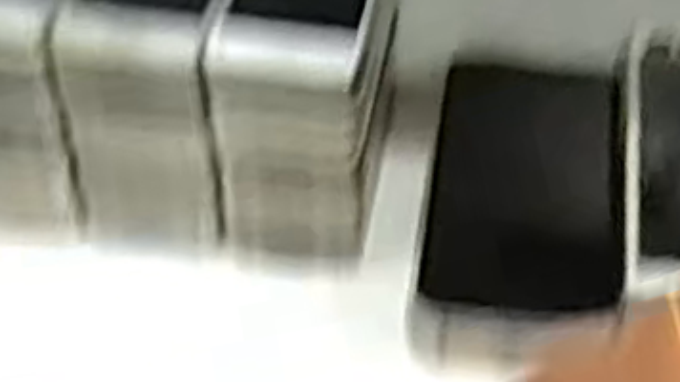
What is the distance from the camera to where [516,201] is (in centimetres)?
86.8

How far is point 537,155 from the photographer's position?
0.861 m

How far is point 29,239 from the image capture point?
553mm

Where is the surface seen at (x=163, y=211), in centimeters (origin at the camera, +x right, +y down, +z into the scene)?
(-7.2, 0.8, 53.6)

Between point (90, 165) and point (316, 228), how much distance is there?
0.307 ft

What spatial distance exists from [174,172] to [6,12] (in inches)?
3.48

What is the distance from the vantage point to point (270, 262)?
540 millimetres

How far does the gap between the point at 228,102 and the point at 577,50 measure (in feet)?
0.594

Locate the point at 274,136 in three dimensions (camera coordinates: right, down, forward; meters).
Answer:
(-0.025, -0.021, 0.493)

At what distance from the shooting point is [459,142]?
0.869 meters

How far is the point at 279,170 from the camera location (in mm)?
504

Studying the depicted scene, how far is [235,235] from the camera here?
53.4 cm

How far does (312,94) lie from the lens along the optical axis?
0.478 m

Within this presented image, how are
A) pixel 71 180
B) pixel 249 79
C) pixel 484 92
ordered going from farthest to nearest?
pixel 484 92
pixel 71 180
pixel 249 79

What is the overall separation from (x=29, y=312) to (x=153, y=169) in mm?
85

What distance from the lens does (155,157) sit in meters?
0.515

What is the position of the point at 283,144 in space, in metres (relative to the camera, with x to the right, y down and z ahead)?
(-0.021, -0.018, 0.495)

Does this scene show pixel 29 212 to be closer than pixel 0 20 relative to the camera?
No

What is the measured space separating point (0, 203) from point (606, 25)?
27.4cm

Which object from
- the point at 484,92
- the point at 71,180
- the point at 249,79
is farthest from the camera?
the point at 484,92

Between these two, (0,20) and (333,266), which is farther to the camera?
(333,266)

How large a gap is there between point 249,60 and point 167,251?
0.358ft
